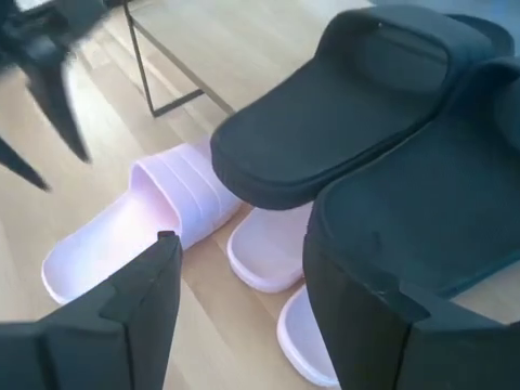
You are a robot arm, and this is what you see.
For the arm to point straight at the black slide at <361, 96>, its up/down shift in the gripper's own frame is 3.4 cm up.
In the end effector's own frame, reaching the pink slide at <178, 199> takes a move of 4.9 cm to the left, 7.8 cm down and 24.5 cm forward.
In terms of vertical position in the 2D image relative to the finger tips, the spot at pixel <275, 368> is further down.
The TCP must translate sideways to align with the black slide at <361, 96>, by 8.7 cm to the right.
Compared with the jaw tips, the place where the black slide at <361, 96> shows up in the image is higher.
